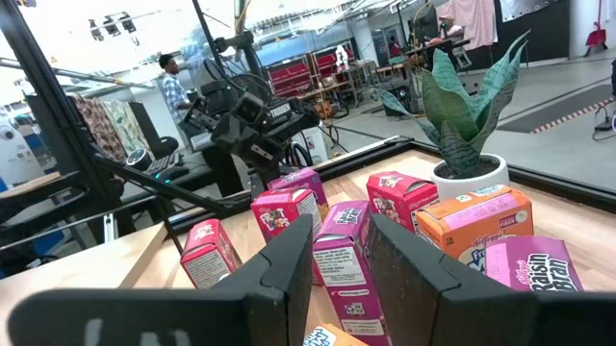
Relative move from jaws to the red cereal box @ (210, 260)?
Left: 4.6 inches, then down: 5.6 inches, then forward: 6.9 inches
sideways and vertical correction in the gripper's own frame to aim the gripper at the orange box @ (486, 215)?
Right: 4.8 inches, then down: 2.2 inches
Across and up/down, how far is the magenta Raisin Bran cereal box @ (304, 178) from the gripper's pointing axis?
Left: 0.9 inches, then down: 4.3 inches
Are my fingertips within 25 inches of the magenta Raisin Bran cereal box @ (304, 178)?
Yep
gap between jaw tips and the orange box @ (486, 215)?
6.9 inches
